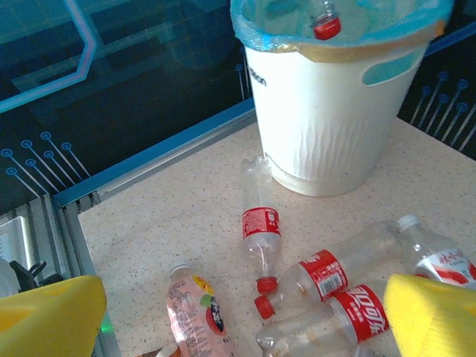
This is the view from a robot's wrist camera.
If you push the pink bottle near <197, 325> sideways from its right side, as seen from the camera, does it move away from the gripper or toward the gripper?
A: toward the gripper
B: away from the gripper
B
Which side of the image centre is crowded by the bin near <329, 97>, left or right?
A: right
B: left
A
